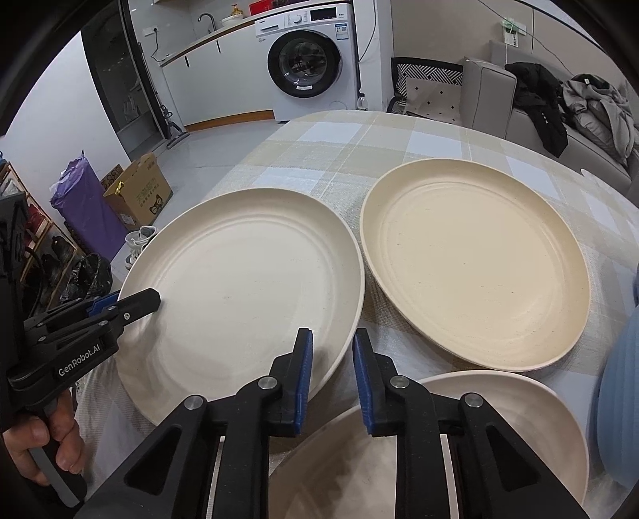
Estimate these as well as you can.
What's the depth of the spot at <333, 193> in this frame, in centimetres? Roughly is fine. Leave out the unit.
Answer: 24
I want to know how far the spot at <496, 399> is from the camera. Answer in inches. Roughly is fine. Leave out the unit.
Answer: 4
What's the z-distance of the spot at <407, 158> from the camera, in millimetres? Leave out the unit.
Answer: 261
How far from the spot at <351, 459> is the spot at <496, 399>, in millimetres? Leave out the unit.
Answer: 94
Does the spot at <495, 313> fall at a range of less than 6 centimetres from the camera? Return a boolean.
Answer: false
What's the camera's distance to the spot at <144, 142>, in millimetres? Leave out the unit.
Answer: 2181
